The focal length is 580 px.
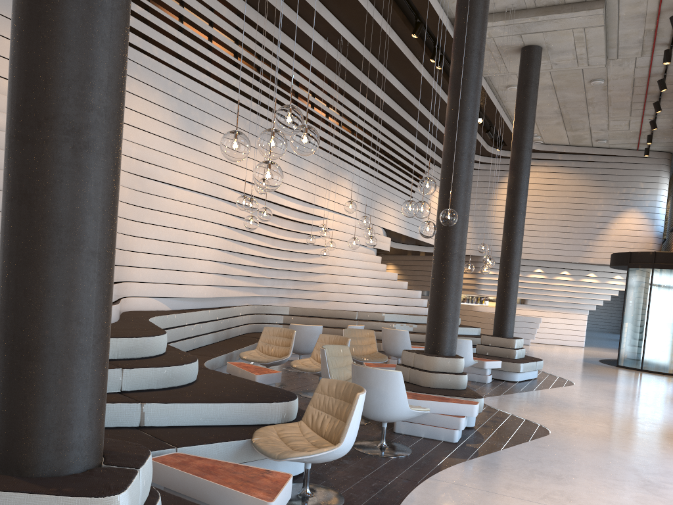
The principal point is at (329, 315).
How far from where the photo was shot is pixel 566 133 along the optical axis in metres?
16.1

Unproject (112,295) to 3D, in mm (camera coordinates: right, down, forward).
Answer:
(-801, -72, 2132)

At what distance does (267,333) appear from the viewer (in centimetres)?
814

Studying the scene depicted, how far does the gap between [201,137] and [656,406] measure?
7708 millimetres

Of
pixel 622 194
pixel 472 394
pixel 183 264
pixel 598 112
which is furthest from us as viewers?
pixel 622 194

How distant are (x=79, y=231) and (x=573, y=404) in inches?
310

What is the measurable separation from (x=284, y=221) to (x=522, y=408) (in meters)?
5.20

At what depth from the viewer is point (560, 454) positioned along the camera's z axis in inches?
216

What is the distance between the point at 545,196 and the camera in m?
18.0

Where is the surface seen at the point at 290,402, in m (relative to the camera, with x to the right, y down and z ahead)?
(-0.29, 0.65, 4.31)

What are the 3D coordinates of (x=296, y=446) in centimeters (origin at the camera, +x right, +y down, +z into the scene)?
(-22, 86, 381)

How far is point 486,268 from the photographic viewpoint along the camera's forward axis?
31.5 feet

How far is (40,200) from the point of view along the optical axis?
1.89 m

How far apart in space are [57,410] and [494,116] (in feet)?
47.9

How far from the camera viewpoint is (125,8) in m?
2.02

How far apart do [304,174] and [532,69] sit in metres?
4.52

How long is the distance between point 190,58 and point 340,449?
5.95 metres

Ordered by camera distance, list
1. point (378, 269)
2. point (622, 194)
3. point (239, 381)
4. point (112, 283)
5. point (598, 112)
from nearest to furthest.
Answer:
point (112, 283) → point (239, 381) → point (378, 269) → point (598, 112) → point (622, 194)

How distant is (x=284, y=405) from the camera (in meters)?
4.26

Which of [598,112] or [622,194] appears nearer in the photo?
[598,112]

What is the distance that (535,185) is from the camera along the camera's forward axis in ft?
59.1

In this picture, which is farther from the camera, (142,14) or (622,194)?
(622,194)

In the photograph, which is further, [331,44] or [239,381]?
[331,44]
